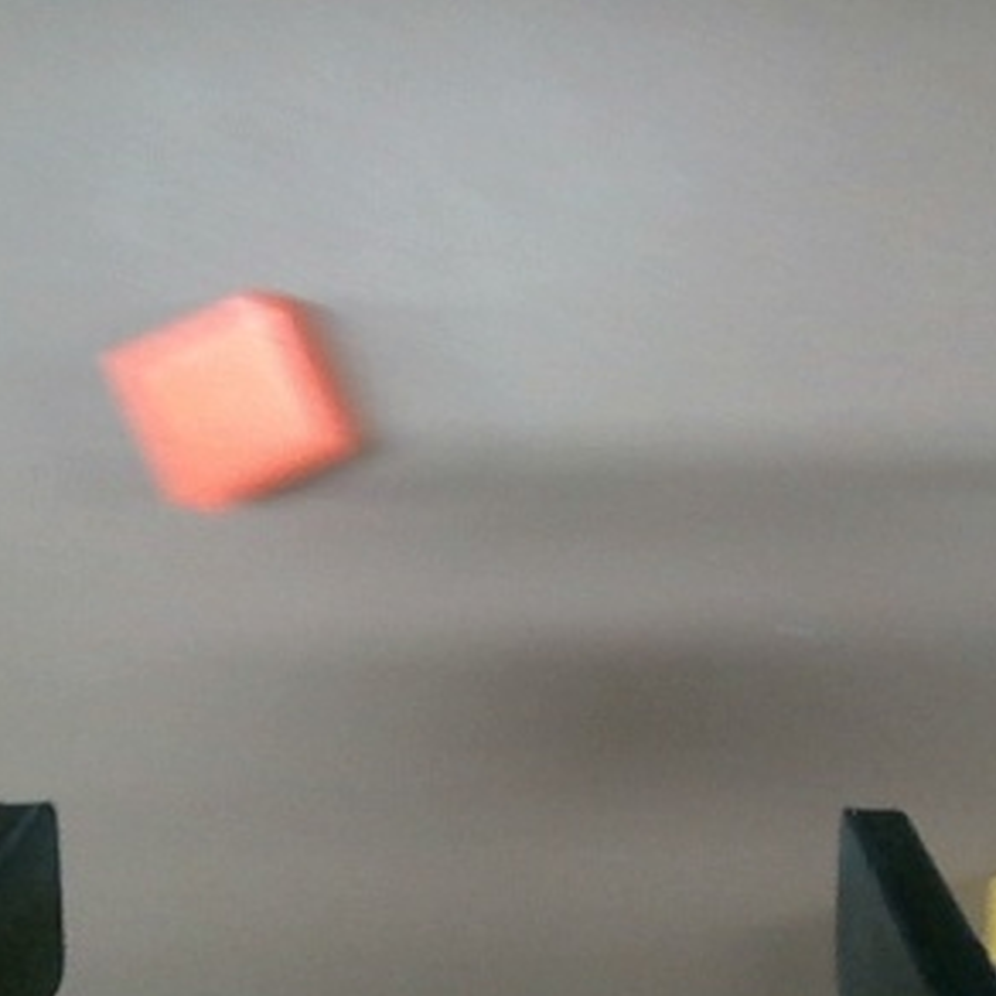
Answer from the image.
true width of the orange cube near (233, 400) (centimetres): 5.9
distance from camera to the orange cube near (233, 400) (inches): 15.1
